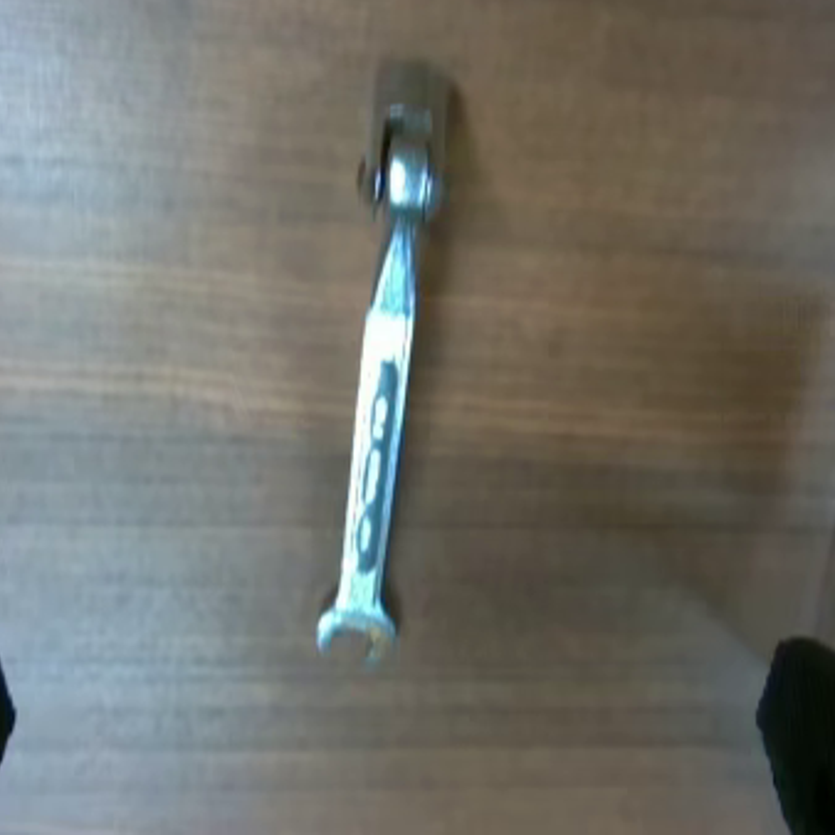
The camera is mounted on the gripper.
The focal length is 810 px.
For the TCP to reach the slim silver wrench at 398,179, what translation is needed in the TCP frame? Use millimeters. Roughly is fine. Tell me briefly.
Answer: 2 mm right, 42 mm up and 82 mm forward.
